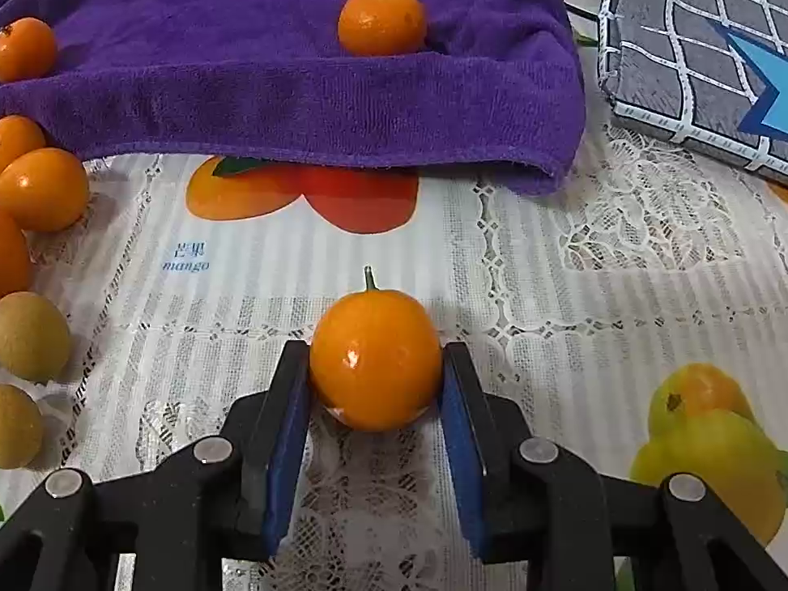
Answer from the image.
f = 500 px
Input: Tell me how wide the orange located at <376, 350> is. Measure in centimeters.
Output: About 3.0 centimeters.
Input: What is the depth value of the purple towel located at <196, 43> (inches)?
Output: 9.5 inches or so.
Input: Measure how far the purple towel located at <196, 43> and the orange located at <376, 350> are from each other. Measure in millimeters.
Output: approx 212 millimeters
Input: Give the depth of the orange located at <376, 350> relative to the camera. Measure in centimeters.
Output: 10.0 centimeters from the camera.
